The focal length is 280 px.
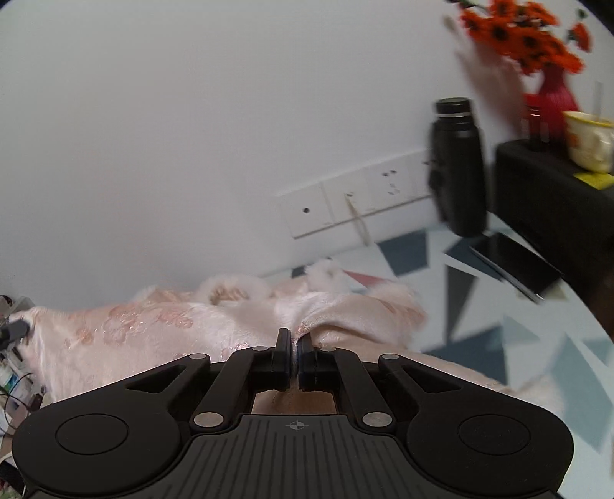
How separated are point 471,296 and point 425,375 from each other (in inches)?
13.89

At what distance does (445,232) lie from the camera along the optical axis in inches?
19.22

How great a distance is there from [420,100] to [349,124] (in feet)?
0.450

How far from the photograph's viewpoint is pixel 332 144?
45.4cm

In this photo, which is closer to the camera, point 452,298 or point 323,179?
point 452,298

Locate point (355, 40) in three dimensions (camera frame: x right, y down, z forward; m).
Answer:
(0.099, -0.364, 0.347)

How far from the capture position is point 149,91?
0.390 meters

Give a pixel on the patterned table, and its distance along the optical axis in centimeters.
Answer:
(479, 330), 30.8 centimeters

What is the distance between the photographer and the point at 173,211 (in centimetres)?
52.4

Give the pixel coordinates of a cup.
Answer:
[587, 138]

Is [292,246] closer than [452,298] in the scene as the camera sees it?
No

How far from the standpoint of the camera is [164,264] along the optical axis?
59.0cm

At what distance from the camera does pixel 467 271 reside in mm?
393

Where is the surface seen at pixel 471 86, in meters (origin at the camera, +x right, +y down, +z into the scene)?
(0.321, -0.327, 0.368)

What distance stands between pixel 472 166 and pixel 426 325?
265mm

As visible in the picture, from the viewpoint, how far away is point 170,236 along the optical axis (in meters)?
0.552

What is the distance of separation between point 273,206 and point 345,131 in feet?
0.615

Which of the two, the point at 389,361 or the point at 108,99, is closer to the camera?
the point at 389,361

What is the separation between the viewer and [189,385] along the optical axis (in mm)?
73
